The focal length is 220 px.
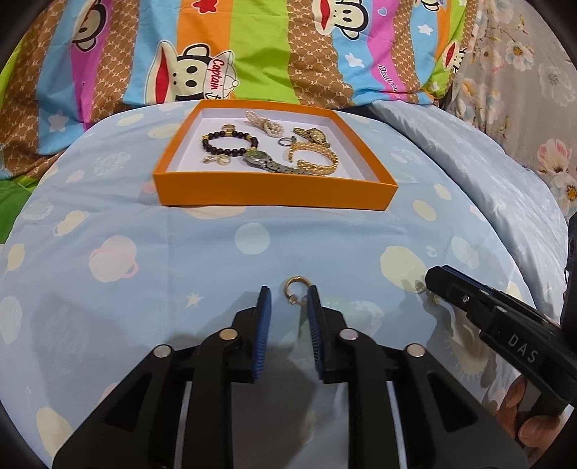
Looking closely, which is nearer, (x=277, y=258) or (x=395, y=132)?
(x=277, y=258)

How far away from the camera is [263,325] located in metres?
0.09

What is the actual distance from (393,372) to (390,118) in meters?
0.53

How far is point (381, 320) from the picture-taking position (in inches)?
5.05

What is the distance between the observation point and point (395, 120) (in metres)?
0.41

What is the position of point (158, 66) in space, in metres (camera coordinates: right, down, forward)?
(-0.287, -0.370, 0.320)

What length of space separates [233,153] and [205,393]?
219mm

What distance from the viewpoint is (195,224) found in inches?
6.09

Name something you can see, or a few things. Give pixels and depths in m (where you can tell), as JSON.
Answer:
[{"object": "orange box", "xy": [274, 193], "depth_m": 0.170}, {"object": "gold ring", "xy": [295, 287]}, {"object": "loud striped quilt", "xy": [252, 47], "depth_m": 0.377}, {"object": "light blue sheet", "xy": [252, 231], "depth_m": 0.159}, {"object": "grey floral fabric", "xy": [519, 65]}]

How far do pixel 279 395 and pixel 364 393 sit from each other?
6.2 centimetres

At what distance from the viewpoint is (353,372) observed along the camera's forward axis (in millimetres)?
61

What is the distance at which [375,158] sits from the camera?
215mm

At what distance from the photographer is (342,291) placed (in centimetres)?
13.9

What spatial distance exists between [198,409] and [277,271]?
0.10 m

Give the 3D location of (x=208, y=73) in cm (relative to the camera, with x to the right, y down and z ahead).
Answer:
(-18.0, -36.2, 37.9)

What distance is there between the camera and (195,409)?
0.137 feet

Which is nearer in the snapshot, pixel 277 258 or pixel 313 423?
pixel 313 423

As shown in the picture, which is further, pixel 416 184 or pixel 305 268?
pixel 416 184
